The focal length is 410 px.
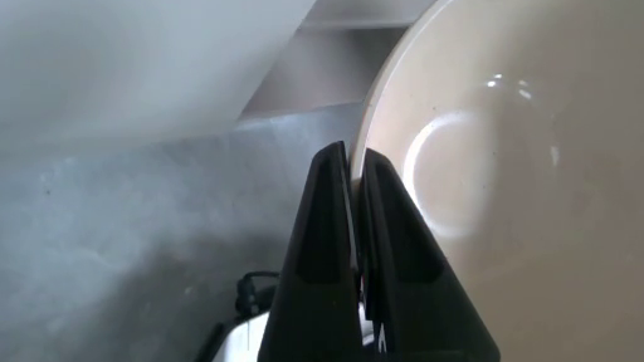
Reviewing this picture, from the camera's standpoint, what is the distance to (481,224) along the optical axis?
0.575ft

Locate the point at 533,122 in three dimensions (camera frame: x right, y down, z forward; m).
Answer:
(0.088, -0.024, 0.169)

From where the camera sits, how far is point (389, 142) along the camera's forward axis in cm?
15.4

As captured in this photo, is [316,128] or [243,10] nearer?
[243,10]

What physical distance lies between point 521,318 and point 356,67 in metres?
0.685

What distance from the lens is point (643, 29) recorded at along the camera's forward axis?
0.135m

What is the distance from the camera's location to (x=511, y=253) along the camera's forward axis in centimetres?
17.3

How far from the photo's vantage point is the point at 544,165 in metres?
0.171

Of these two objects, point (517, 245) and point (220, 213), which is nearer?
point (517, 245)

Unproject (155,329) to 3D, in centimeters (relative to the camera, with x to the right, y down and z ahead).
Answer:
(-28.1, 25.1, 68.6)

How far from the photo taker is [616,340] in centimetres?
14.8

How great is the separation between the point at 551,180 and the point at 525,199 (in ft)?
0.043

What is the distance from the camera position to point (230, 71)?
1.510ft

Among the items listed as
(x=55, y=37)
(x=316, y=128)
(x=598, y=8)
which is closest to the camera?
(x=598, y=8)

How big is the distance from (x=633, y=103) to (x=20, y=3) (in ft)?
1.092

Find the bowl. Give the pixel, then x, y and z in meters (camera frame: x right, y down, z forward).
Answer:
(549, 187), at (0.096, 0.003, 0.171)

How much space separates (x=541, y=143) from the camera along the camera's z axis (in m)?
0.170

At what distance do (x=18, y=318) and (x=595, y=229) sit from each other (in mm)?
744
